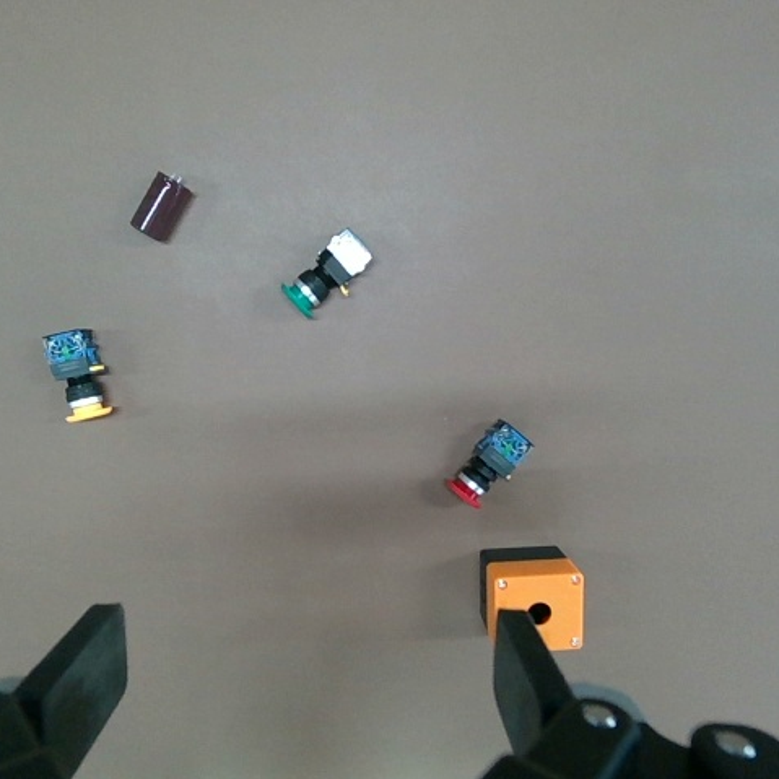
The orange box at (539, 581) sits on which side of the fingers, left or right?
right
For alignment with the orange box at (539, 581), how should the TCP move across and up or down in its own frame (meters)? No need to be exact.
right: 0.17; down: 0.14
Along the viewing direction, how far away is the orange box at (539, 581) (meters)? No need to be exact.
0.54
